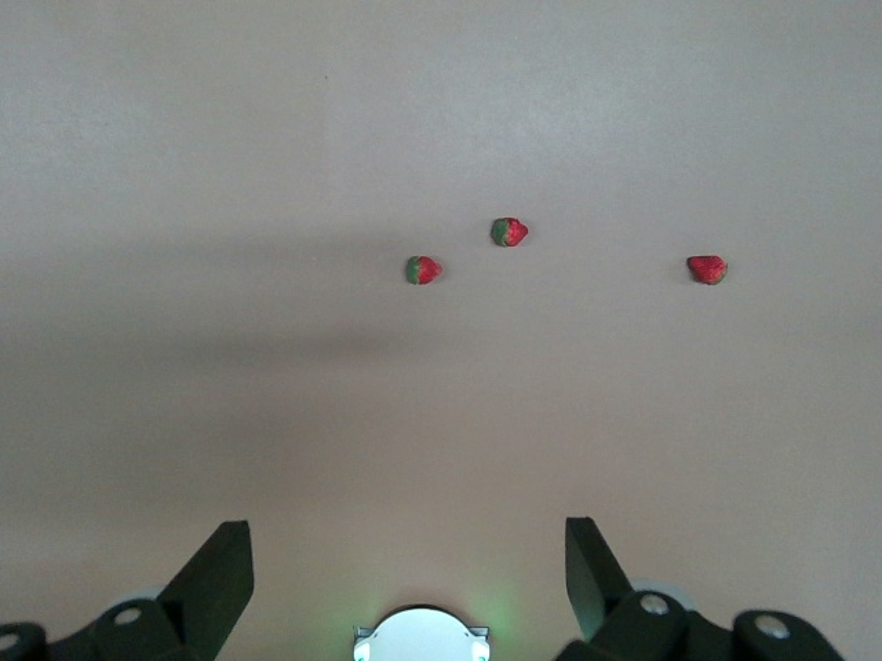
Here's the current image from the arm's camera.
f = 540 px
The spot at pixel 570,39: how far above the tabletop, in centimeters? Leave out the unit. 0.0
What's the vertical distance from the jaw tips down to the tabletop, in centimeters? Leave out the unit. 45.2
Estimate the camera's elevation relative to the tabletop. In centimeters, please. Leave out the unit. 59.1
